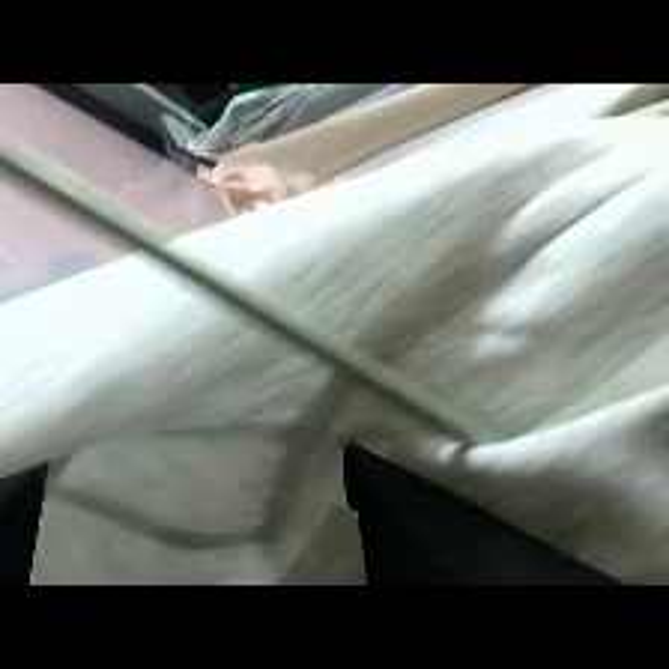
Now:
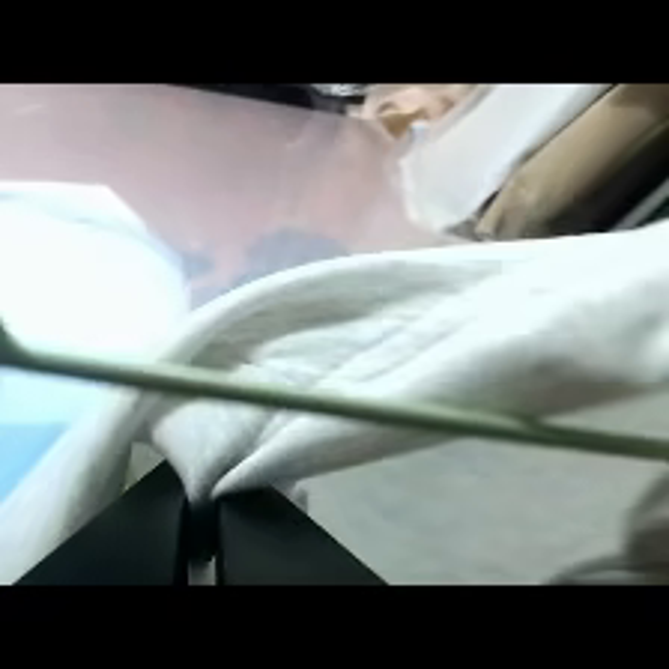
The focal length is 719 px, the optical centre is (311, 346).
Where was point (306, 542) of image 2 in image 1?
on the gripper
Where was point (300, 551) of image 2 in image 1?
on the gripper
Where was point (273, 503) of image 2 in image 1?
on the gripper
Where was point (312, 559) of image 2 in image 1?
on the gripper
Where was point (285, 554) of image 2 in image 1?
on the gripper
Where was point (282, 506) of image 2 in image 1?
on the gripper
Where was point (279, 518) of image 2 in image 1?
on the gripper
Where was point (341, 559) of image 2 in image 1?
on the gripper
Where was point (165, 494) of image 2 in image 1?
on the gripper
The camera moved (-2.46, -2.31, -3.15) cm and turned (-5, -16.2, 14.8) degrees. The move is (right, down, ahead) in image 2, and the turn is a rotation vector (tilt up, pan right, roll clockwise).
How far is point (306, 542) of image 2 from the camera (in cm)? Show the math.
In image 1: it moves with the camera, so can't triangulate
Depth by eye ≈ 11.2 cm
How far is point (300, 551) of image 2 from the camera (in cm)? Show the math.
In image 1: it moves with the camera, so can't triangulate
Depth by eye ≈ 10.9 cm
